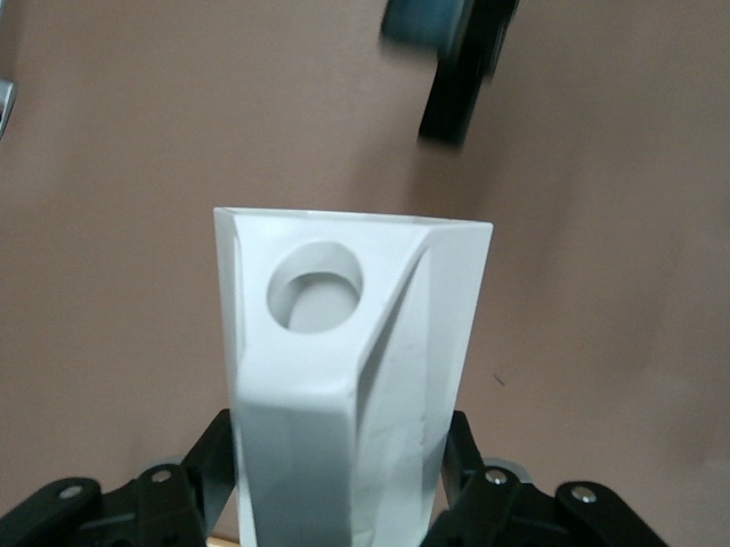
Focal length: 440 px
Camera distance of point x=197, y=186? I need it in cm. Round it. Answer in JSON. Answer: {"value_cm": 52}
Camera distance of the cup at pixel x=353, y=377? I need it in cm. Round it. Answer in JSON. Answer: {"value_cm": 10}
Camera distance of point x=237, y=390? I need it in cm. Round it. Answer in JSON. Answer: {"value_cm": 9}
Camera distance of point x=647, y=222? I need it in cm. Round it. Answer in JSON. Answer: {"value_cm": 53}
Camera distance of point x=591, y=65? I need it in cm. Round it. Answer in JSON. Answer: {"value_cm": 52}
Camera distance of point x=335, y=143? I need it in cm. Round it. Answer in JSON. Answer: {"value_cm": 52}
